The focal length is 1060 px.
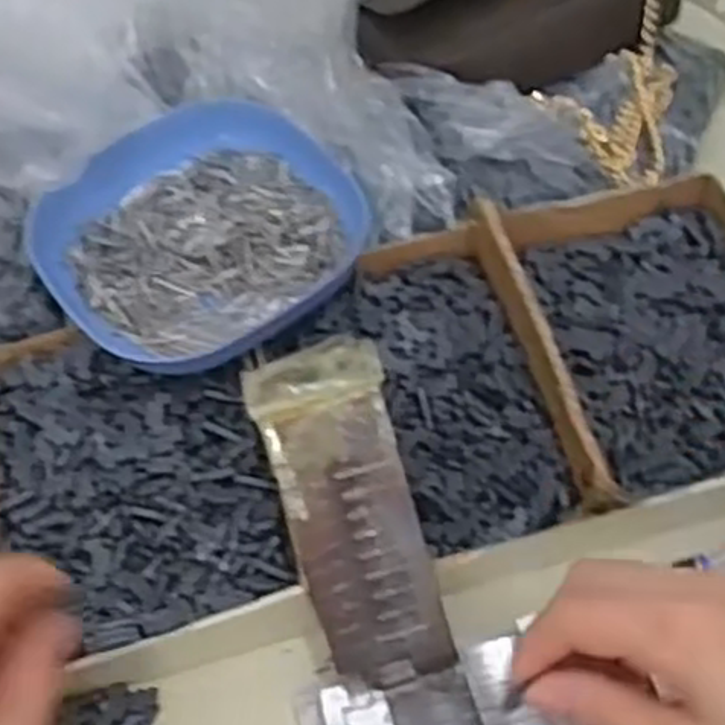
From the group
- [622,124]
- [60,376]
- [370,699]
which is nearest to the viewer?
[370,699]

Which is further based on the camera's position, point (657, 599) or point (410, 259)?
point (410, 259)

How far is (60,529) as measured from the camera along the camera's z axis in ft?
1.454

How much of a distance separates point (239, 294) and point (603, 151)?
0.669 ft

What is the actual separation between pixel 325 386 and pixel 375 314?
88 mm

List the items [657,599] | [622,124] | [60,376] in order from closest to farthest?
[657,599] → [60,376] → [622,124]

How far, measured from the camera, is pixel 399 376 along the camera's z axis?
48.1 centimetres

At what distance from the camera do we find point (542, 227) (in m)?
0.535

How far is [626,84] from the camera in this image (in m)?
0.566

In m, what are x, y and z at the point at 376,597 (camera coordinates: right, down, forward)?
(0.006, 0.094, 0.413)

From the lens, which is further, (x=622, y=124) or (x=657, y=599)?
(x=622, y=124)

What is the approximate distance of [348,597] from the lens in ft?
1.354

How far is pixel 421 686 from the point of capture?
416 millimetres

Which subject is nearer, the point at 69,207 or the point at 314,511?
the point at 314,511

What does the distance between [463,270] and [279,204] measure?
9.4 centimetres

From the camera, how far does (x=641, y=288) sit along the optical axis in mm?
510

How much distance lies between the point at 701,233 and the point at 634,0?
0.451 feet

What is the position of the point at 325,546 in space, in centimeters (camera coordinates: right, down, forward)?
(-1.5, 7.3, 41.7)

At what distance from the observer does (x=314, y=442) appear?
0.422 metres

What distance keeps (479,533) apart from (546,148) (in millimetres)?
220

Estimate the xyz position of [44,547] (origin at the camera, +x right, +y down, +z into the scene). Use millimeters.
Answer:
(-131, 77, 441)

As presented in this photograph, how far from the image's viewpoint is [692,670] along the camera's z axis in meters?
0.299
